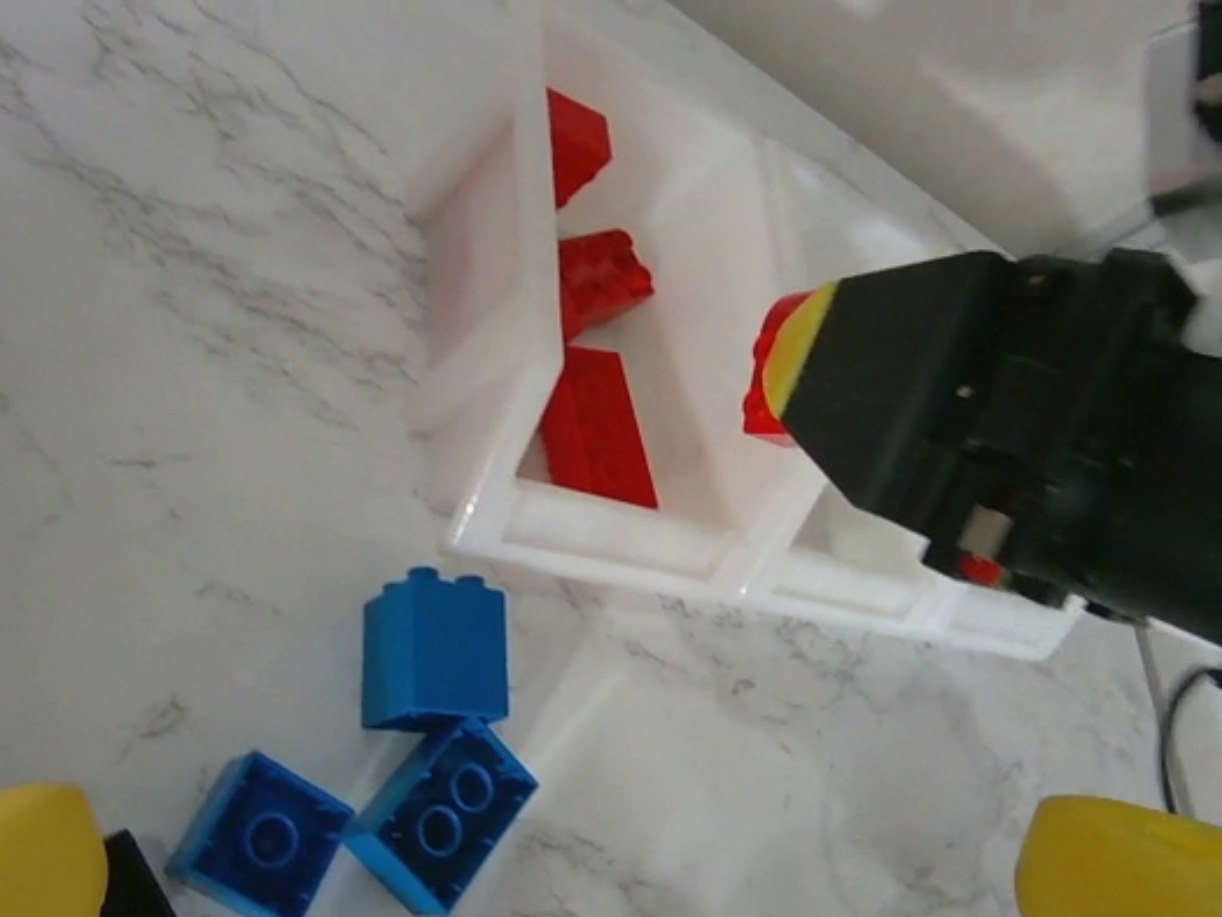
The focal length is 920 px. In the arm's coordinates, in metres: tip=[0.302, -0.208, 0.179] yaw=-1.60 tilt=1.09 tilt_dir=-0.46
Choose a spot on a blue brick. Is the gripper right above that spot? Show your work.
Blue brick: pixel (260, 843)
Where the gripper would land: (157, 895)
Gap right in the image ≈ 0.023 m
Gap up in the image ≈ 0.014 m
Image right, in the arm's axes = (cos(yaw), sin(yaw)) = (cos(-1.60), sin(-1.60)) = (-0.029, -1.000)
Image up, in the arm's axes = (-sin(yaw), cos(yaw)) = (1.000, -0.029)
Move = gap right * image right + gap up * image up = 0.023 * (-0.029, -1.000) + 0.014 * (1.000, -0.029) = (0.013, -0.023) m
Target = tip + move = (0.302, -0.208) + (0.013, -0.023) = (0.315, -0.231) m
Distance to move = sqrt(0.013^2 + (-0.023)^2) = 0.026 m
Lined up (within 0.02 m)? 0.026 >= 0.02, so no
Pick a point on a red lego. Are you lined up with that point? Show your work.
Red lego: pixel (591, 435)
Where the gripper would land: (157, 895)
Gap right in the image ≈ 0.119 m
Gap up in the image ≈ 0.161 m
Image right, in the arm's axes = (cos(yaw), sin(yaw)) = (cos(-1.60), sin(-1.60)) = (-0.029, -1.000)
Image up, in the arm's axes = (-sin(yaw), cos(yaw)) = (1.000, -0.029)
Move = gap right * image right + gap up * image up = 0.119 * (-0.029, -1.000) + 0.161 * (1.000, -0.029) = (0.158, -0.124) m
Target = tip + move = (0.302, -0.208) + (0.158, -0.124) = (0.460, -0.332) m
Distance to move = sqrt(0.158^2 + (-0.124)^2) = 0.201 m
Lined up (within 0.02 m)? 0.201 >= 0.02, so no
